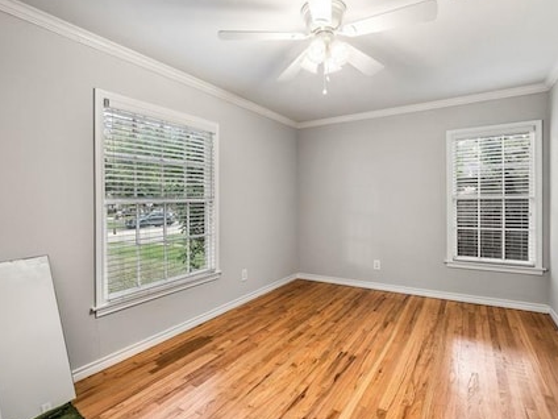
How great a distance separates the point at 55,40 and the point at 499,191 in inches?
177

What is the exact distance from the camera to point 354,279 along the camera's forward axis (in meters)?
4.52

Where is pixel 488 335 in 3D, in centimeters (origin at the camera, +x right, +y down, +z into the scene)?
(200, 118, 278)

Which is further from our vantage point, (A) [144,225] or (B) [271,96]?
(B) [271,96]

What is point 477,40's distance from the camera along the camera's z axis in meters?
2.28

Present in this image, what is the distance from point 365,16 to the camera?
2038mm

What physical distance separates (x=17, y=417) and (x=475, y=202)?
4469 mm

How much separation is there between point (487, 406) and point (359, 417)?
2.69ft

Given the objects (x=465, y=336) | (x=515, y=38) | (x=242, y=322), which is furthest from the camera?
(x=242, y=322)

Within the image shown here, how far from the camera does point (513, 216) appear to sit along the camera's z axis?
338 centimetres

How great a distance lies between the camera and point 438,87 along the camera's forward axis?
10.8ft

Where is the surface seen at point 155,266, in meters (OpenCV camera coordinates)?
(-1.11, 0.52, 2.91)

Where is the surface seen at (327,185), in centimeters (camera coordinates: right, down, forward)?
(78, -39, 471)

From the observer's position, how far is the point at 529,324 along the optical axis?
2.95m

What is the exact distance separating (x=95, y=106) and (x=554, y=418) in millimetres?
3733

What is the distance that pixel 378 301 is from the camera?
3841 mm

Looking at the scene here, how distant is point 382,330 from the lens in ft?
9.86

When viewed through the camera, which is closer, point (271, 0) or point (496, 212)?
point (271, 0)

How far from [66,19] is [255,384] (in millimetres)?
2895

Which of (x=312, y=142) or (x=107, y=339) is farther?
(x=312, y=142)

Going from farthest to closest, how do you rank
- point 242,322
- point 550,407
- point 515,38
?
point 242,322
point 515,38
point 550,407

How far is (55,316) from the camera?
2196 mm

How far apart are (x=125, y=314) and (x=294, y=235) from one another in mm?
2750
